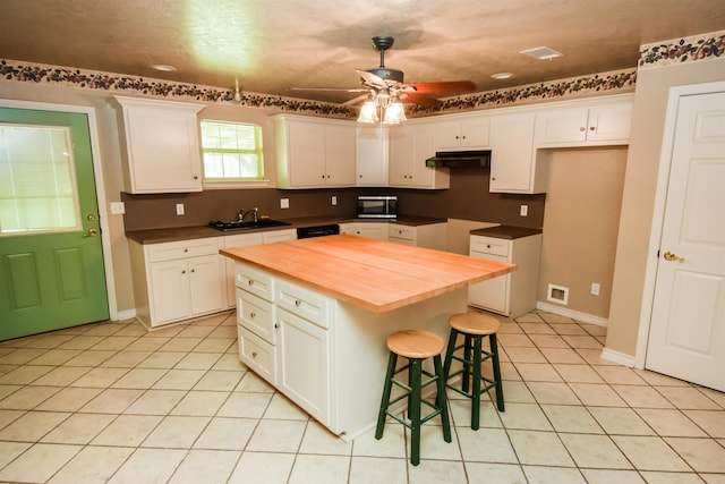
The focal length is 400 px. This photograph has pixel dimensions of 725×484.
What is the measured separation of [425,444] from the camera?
7.23ft

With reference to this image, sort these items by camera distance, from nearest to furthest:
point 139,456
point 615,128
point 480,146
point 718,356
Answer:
1. point 139,456
2. point 718,356
3. point 615,128
4. point 480,146

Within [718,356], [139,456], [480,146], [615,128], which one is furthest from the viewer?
[480,146]

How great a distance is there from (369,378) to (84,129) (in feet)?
11.3

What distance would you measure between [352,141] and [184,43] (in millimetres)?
2724

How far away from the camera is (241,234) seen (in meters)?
4.10

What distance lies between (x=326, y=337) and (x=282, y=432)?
69 centimetres

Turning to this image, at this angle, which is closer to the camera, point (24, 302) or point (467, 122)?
point (24, 302)

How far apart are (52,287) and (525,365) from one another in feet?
13.9

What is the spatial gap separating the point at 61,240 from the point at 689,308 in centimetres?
521

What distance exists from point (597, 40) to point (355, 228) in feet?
10.1

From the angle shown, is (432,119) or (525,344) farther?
(432,119)

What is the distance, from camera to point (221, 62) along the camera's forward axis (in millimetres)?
3271

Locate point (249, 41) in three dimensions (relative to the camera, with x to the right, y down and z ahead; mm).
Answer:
(-770, -1370, 2703)

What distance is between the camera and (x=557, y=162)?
158 inches

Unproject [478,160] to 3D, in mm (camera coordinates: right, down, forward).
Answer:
(1240, -871, 4227)

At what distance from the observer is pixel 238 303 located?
9.68 ft

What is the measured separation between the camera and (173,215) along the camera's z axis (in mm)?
4207

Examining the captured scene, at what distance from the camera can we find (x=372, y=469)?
202 cm

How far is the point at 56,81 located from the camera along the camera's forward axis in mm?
3471

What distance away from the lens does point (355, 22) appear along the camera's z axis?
2.32 metres

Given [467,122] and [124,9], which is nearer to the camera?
[124,9]

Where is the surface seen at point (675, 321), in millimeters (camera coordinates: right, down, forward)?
(2287, 579, 2889)
